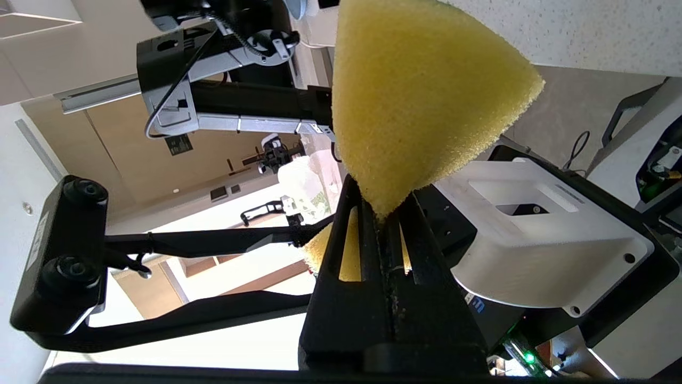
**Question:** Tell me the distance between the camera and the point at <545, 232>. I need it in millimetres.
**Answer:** 316 mm

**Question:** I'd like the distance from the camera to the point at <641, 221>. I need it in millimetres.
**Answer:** 415 mm

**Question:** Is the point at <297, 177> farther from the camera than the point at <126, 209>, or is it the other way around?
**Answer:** the point at <126, 209>

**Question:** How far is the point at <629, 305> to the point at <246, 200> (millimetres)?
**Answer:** 3839 mm

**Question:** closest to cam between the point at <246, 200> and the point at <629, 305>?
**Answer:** the point at <629, 305>

